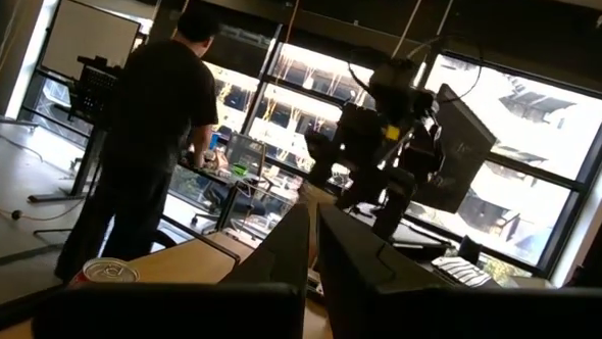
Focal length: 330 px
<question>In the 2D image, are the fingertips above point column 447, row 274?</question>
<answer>yes</answer>
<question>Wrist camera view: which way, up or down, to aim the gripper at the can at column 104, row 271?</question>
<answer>down</answer>
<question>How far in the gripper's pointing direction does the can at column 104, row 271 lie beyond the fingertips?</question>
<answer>0.176 metres</answer>
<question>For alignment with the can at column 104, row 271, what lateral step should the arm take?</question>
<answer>left by 0.187 metres</answer>
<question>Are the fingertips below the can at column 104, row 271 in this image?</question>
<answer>no</answer>
